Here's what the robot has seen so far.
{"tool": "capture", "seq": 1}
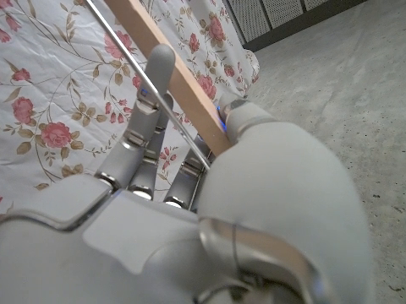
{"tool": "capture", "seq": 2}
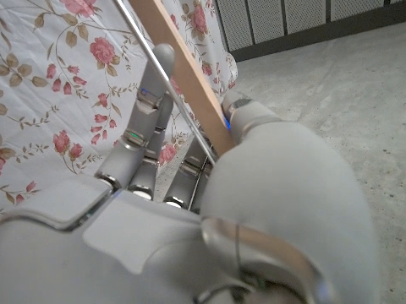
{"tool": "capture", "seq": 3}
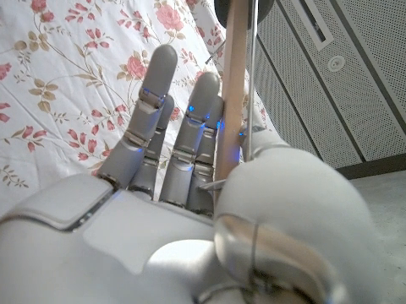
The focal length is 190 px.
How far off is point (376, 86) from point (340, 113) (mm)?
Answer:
182 mm.
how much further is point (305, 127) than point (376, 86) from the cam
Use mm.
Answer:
302 mm.
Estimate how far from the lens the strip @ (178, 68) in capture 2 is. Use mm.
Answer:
118 mm.
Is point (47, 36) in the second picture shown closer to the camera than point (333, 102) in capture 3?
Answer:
Yes.
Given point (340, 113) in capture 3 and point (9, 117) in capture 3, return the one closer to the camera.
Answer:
Point (9, 117) in capture 3.
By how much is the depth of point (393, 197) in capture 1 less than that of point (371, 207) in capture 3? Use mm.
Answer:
471 mm.
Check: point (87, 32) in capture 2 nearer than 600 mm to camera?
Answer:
Yes.
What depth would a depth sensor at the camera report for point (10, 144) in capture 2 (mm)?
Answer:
284 mm.
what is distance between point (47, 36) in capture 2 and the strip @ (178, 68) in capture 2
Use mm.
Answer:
347 mm.
